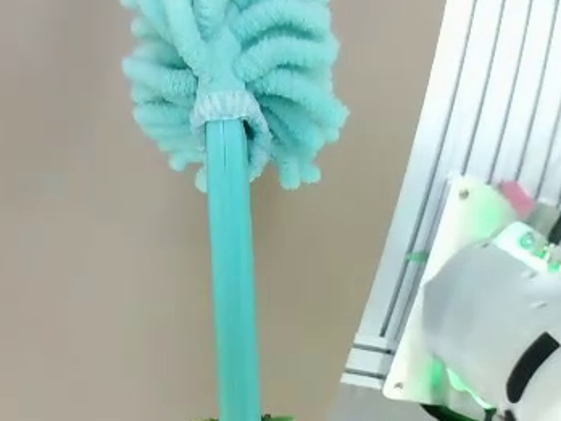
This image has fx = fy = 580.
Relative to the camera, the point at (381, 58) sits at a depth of 38.8 cm.
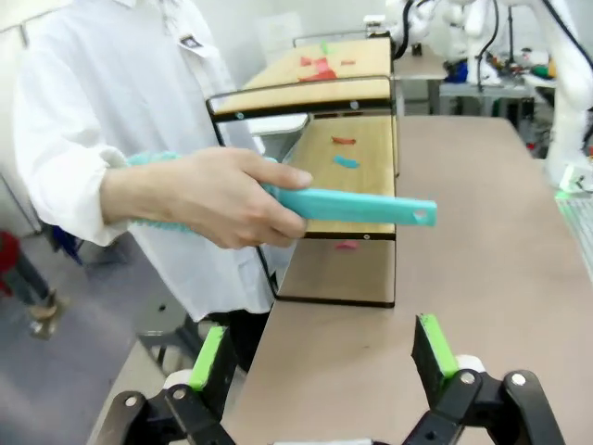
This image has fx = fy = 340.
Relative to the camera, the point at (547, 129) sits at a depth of 246.5 cm.
